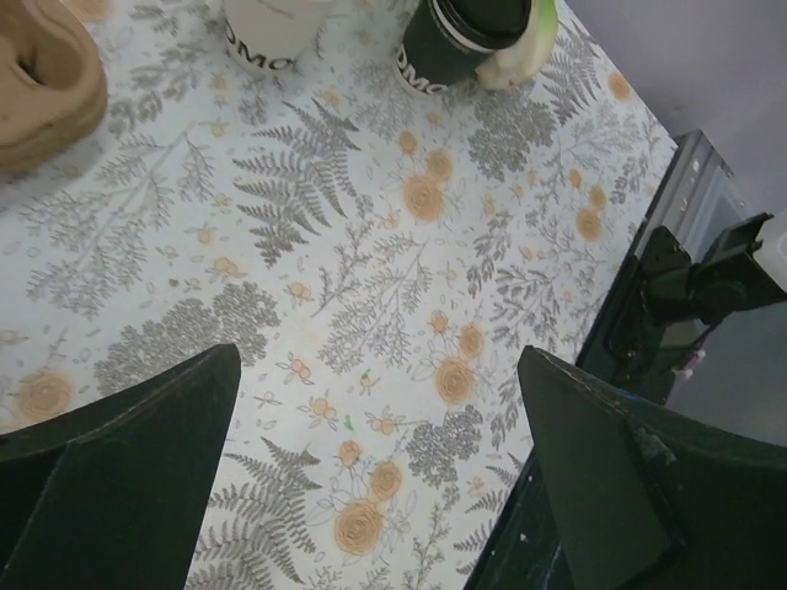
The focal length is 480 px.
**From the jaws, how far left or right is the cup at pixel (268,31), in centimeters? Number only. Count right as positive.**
-8.3

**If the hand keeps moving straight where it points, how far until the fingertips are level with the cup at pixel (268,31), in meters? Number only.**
0.286

